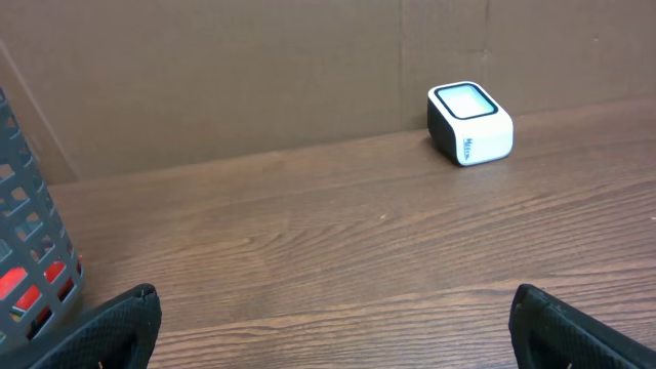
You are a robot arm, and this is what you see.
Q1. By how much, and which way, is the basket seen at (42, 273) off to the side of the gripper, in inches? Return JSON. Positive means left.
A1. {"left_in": 8.9}

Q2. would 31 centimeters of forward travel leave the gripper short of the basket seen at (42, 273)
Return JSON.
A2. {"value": false}

